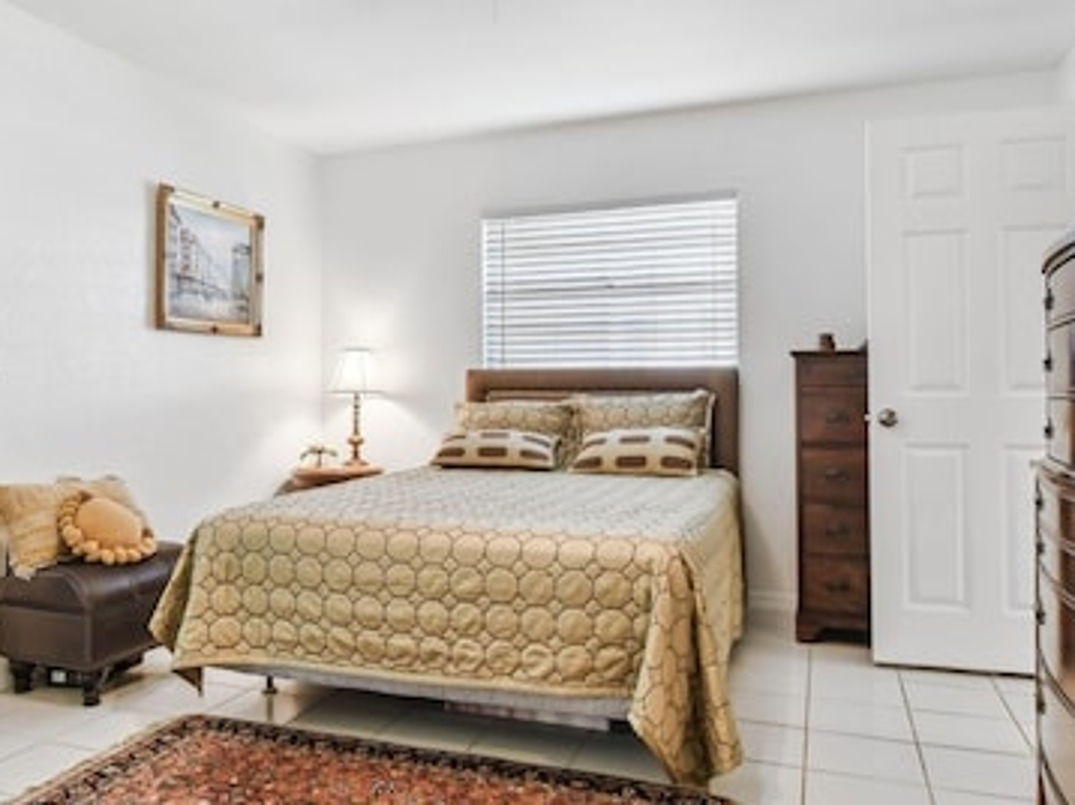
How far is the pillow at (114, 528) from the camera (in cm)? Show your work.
Edges: (57, 529), (152, 530)
True span ≈ 33.7 cm
Apparent span = √((152 - 57)² + (530 - 529)²) = 95 px
Focal length ≈ 880 px
Distance from the camera = focal length · true span / apparent span = 880 · 33.7 / 95 = 312.2 cm
